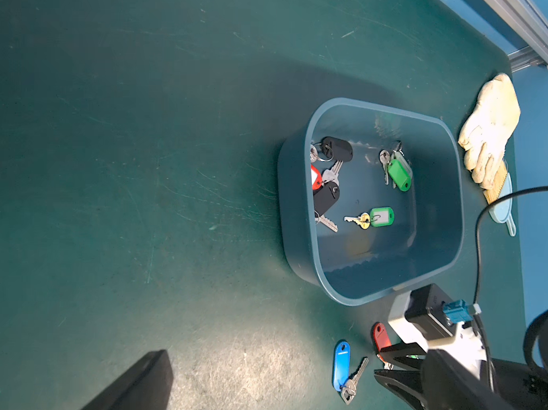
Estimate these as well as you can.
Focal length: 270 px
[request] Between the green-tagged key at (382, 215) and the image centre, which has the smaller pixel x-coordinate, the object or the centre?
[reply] The centre.
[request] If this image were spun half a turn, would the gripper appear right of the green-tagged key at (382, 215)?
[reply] Yes.
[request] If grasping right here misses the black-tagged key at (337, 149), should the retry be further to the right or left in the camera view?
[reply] Right.
